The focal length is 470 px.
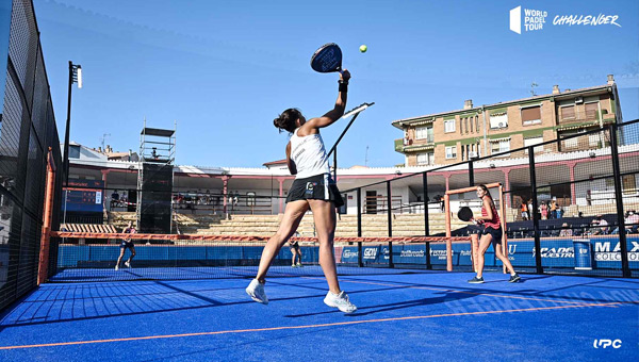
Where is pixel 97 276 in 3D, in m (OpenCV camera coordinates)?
(-5.37, 2.30, 11.27)

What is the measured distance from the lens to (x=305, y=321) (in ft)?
12.2

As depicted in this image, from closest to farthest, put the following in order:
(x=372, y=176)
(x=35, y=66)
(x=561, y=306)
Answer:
(x=561, y=306) → (x=35, y=66) → (x=372, y=176)

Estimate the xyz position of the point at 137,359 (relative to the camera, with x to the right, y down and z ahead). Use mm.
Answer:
(-957, 940, 2457)

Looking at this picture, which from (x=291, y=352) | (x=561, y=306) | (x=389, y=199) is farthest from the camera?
(x=389, y=199)

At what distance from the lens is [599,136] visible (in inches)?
1088

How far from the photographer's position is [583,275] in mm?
9039

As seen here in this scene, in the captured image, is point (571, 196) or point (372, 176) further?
point (372, 176)

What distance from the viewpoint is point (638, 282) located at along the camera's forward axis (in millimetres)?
7320

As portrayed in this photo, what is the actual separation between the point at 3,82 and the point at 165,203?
79.3ft

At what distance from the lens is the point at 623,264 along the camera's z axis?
8.30 metres

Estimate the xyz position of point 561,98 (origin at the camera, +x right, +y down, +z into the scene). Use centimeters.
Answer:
(2002, -682, 3850)

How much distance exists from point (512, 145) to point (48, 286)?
38.7 meters

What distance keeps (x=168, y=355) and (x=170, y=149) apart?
2923 centimetres

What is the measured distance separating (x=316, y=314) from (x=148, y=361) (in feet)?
6.24

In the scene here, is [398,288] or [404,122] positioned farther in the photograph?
[404,122]

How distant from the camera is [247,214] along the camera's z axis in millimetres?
32750

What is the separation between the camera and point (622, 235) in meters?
8.23

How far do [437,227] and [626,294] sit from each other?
71.8 ft

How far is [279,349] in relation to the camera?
2.69 m

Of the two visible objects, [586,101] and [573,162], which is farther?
[586,101]

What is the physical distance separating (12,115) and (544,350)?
14.5ft

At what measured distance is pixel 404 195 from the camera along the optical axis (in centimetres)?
3769
